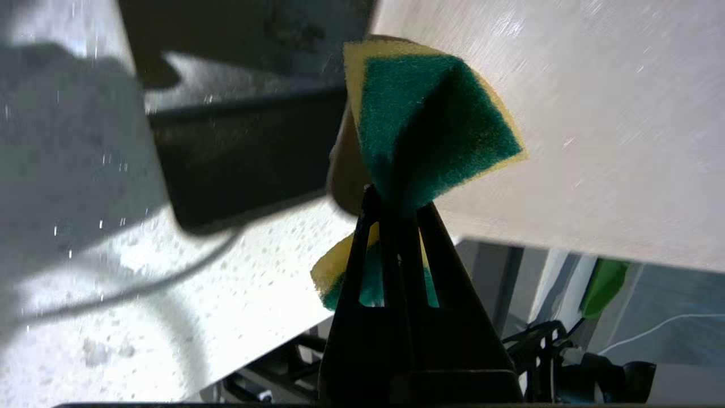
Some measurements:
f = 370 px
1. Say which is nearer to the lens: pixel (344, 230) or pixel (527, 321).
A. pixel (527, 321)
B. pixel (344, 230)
B. pixel (344, 230)
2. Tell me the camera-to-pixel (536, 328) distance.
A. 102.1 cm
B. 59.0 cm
B. 59.0 cm
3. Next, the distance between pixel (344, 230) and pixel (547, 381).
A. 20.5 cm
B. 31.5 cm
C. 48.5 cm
C. 48.5 cm
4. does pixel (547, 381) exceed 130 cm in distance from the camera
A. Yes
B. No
B. No
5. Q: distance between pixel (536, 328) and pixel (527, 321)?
1.8 cm
